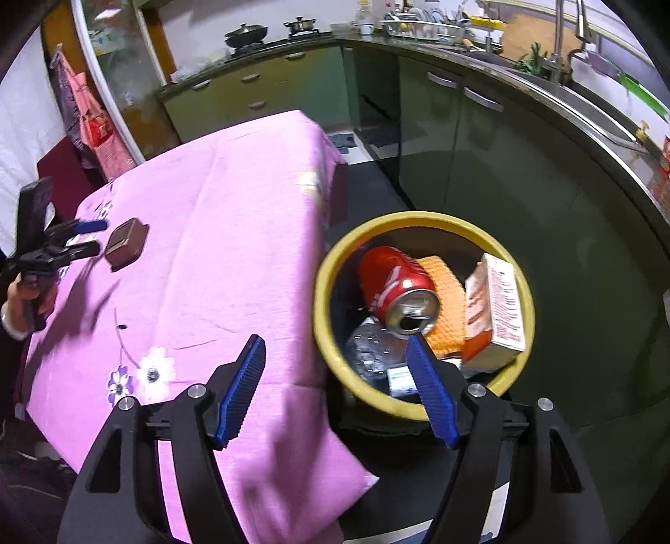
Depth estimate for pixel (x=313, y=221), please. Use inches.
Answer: 10.1in.
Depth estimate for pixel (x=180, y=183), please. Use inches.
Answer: 13.4in.
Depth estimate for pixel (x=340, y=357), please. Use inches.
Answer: 8.5in.
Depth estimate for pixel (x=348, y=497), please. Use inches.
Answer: 6.5in.
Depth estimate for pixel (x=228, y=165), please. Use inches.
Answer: 13.1in.
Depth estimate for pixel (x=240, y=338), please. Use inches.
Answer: 7.4in.
